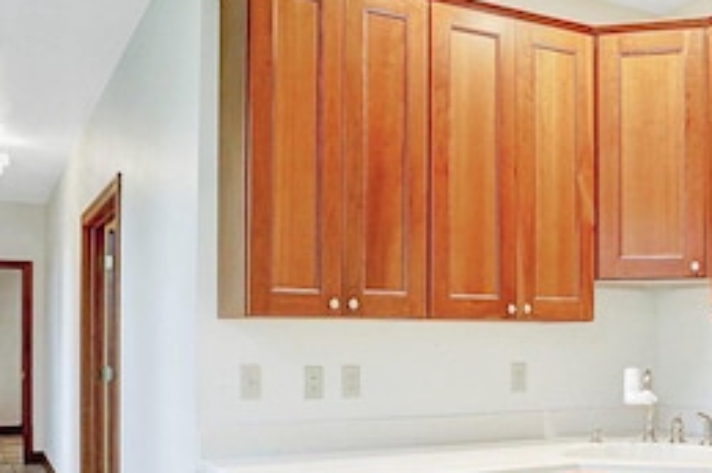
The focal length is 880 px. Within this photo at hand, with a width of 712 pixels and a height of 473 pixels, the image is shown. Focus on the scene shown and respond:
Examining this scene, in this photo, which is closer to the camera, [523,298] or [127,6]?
[523,298]

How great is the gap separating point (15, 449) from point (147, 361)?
7.66 meters

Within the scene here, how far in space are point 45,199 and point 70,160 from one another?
7.12 feet

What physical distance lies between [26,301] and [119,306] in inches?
200

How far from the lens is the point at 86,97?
546 centimetres

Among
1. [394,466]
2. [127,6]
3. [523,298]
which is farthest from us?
[127,6]

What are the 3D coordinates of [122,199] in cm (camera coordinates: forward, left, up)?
(451, 114, 16)

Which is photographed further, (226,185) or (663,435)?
(663,435)

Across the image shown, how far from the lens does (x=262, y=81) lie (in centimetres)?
283

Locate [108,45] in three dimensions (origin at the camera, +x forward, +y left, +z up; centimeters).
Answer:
(455, 118, 91)

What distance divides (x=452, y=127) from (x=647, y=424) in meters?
1.51

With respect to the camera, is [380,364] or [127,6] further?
[127,6]

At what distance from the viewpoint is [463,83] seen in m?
3.14

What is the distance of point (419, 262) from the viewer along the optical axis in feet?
9.79

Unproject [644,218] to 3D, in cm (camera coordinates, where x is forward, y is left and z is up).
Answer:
(327, -109, 6)

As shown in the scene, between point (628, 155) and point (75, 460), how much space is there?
458 centimetres

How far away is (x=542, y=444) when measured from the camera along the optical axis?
3.31 metres

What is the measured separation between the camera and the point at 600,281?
10.9ft

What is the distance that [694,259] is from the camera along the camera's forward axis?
3.17m

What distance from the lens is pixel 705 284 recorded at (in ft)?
11.4

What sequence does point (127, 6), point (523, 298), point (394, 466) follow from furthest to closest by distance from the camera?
point (127, 6) → point (523, 298) → point (394, 466)

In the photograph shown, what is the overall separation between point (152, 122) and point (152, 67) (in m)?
0.23

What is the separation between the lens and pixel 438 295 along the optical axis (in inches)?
118
